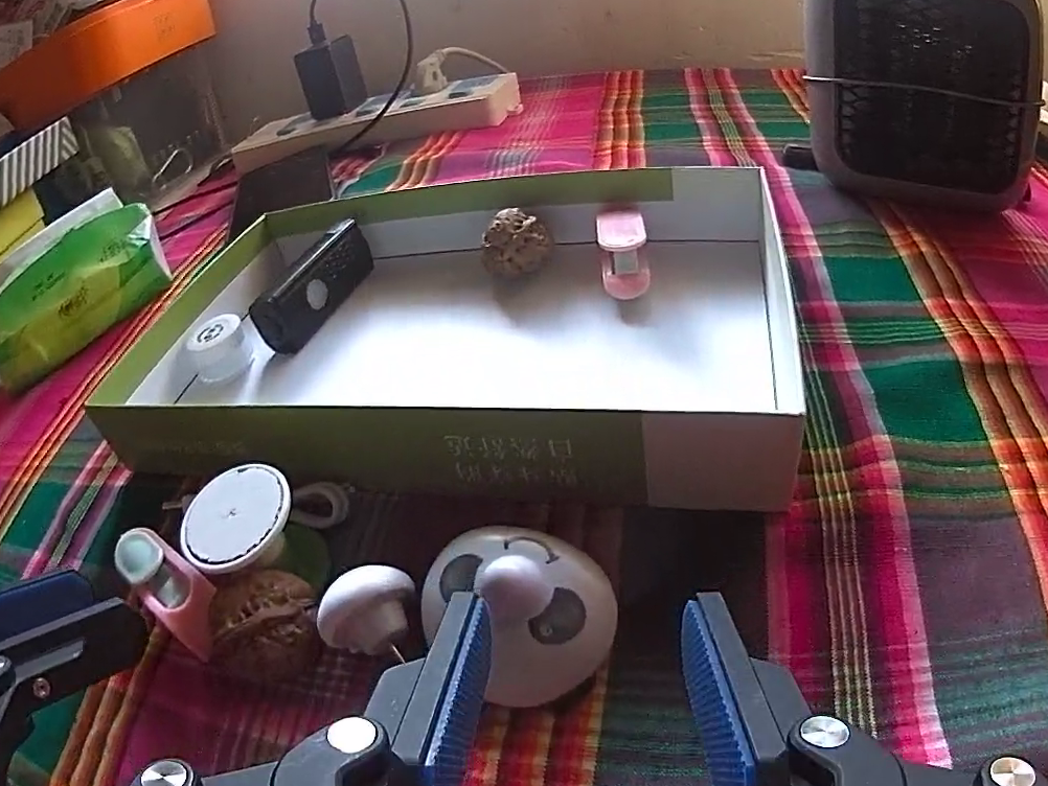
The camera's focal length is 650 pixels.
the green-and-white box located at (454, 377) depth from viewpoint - 22.0 centimeters
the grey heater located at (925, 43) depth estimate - 21.5 centimeters
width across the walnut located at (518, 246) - 2.8 centimeters
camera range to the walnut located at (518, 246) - 24.0 centimeters
